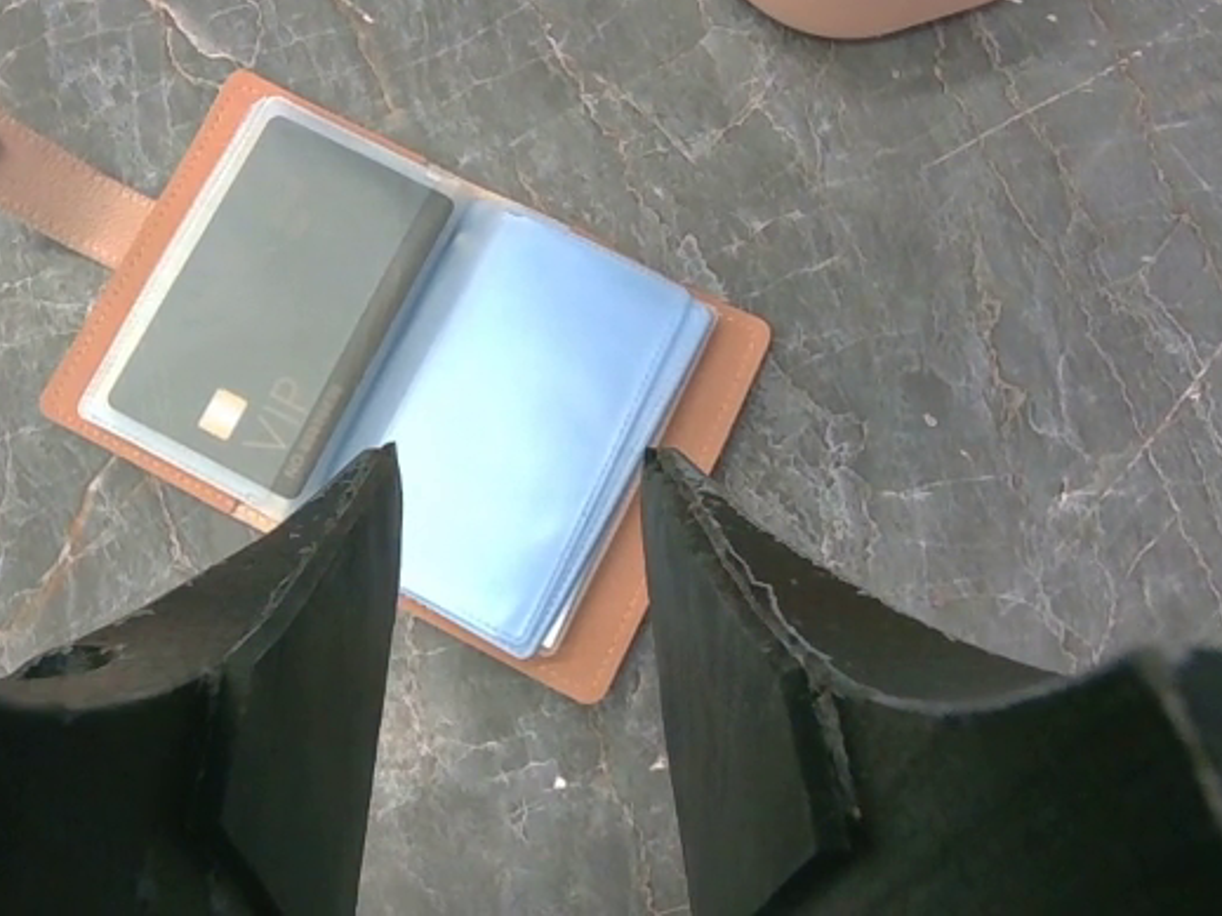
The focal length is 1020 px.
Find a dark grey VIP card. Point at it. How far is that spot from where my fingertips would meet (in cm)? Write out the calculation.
Where the fingertips would meet: pixel (518, 469), depth: about 15.0 cm
Dark grey VIP card: pixel (246, 363), depth: about 25.1 cm
Ahead = object depth - fingertip depth = 25.1 - 15.0 = 10.1 cm
Right of the fingertips: about -6.8 cm
Down from the fingertips: about -1.4 cm
Distance = sqrt(ahead^2 + right^2 + down^2) = sqrt(10.1^2 + (-6.8)^2 + (-1.4)^2) = 12.3 cm
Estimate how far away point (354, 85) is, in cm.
27.8
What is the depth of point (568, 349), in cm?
24.7
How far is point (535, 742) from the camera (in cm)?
24.5
